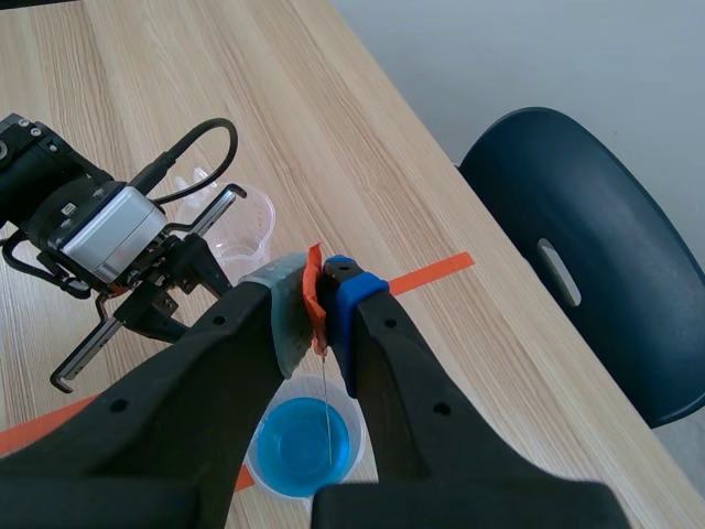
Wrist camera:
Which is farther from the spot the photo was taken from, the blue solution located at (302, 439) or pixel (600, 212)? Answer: Pixel (600, 212), I'd say.
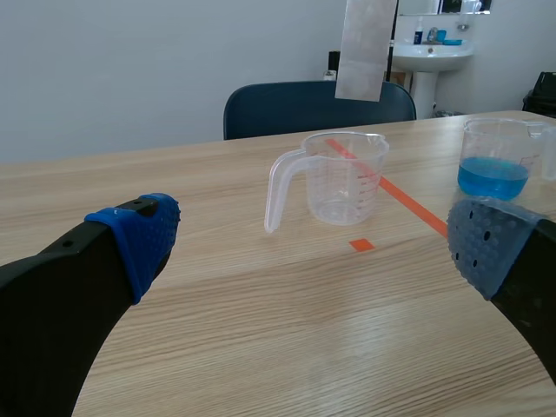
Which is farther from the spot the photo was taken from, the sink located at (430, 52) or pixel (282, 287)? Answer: The sink located at (430, 52), I'd say.
